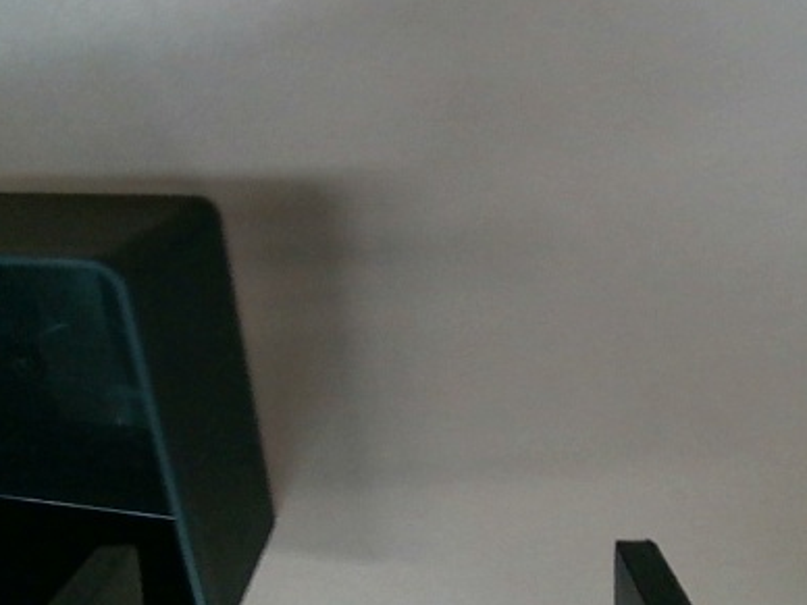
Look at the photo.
From the fingertips, the distance to the black box seen at [7, 385] comes to 37.5 cm.
